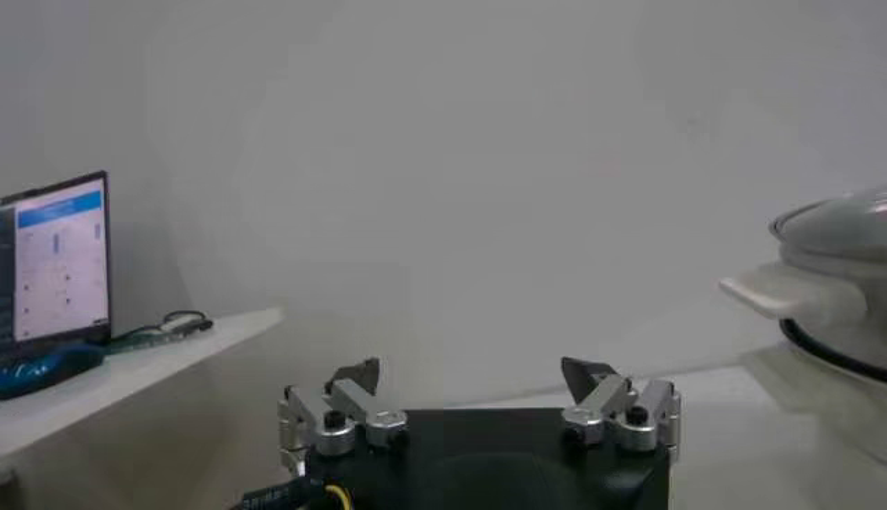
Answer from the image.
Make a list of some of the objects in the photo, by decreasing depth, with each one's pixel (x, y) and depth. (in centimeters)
- black laptop: [56, 284], 67.0 cm
- blue computer mouse: [21, 377], 40.3 cm
- white cooking pot: [829, 283], 25.0 cm

